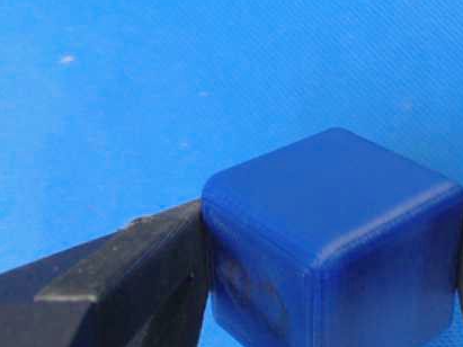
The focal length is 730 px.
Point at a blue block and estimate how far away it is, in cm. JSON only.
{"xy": [335, 259], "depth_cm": 12.4}
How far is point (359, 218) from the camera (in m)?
0.132
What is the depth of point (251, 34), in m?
0.204
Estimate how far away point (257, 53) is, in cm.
20.3
